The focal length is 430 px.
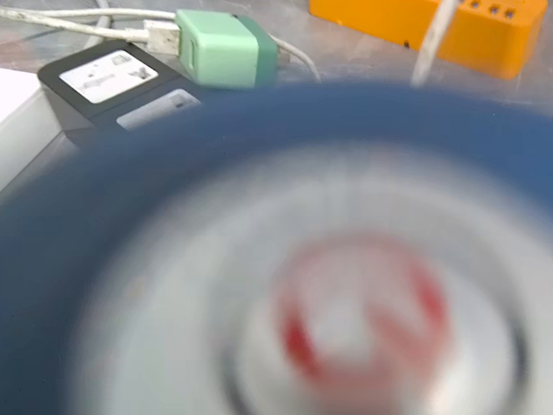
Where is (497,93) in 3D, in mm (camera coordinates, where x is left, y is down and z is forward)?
(-136, -65, 255)

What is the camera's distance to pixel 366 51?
0.30 m

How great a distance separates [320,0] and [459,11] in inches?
4.17

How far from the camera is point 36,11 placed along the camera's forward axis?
0.36m

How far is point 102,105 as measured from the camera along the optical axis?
0.687 ft

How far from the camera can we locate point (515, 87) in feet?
0.84

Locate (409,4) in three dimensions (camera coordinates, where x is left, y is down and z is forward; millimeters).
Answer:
(-88, -121, 285)

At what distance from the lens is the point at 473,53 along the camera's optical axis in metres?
0.27

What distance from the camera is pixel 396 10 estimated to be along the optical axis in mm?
293

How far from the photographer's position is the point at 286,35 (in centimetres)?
32.4

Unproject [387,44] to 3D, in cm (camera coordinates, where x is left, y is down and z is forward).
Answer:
(-7.9, -10.4, 30.5)

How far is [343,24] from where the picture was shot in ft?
1.08

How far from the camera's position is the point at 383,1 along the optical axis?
0.976 feet
